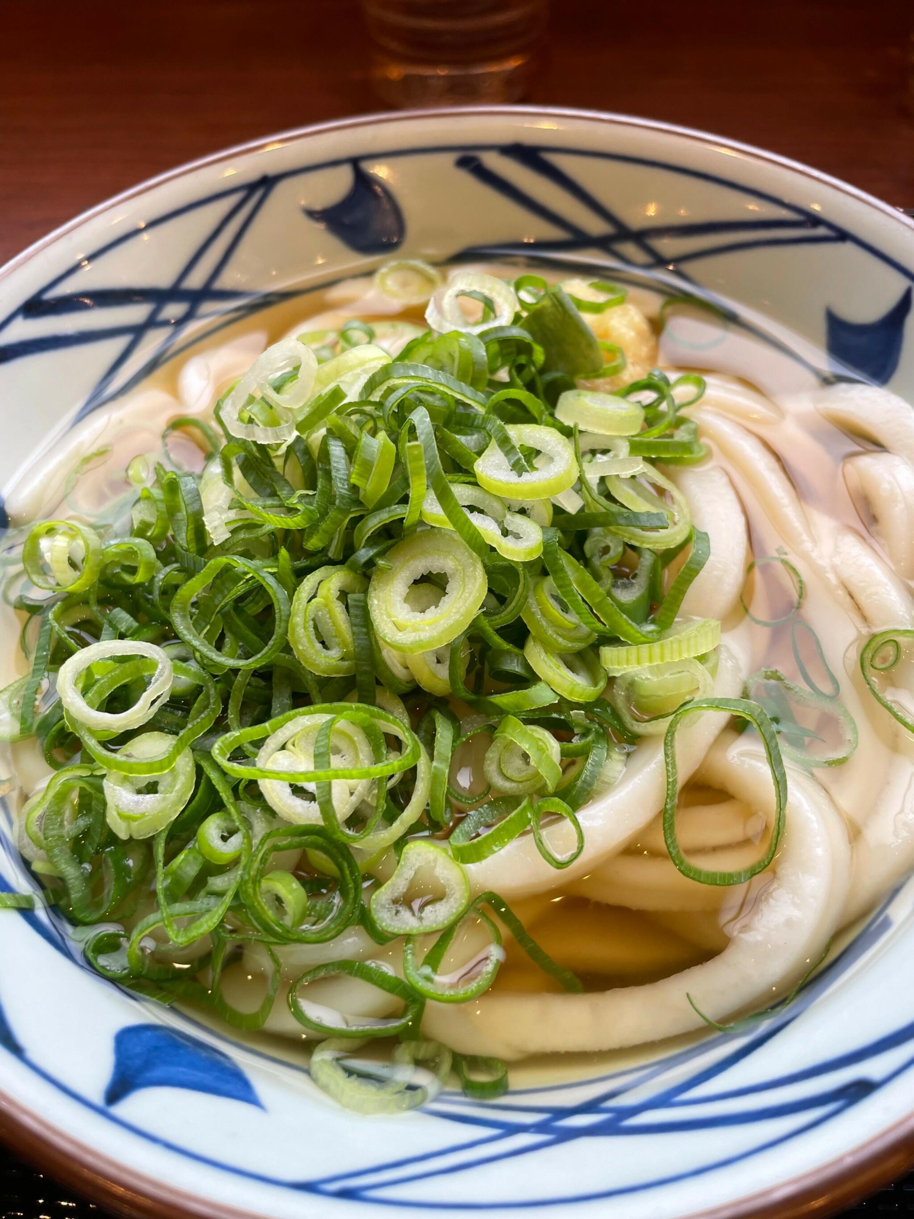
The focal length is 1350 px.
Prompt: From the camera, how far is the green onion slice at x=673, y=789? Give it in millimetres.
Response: 226 millimetres.

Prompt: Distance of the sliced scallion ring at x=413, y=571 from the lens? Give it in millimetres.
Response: 230 millimetres.

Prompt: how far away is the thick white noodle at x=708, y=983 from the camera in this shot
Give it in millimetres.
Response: 225 millimetres.

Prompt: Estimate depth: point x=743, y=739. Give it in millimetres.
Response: 247 millimetres.

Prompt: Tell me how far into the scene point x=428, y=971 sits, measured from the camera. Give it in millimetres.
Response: 225 millimetres.

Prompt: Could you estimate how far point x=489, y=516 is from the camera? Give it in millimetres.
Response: 235 millimetres.

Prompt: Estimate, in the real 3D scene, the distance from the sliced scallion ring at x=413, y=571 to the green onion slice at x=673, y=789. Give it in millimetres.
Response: 57 millimetres.

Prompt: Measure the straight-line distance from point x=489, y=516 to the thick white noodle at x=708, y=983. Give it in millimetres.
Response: 87 millimetres.

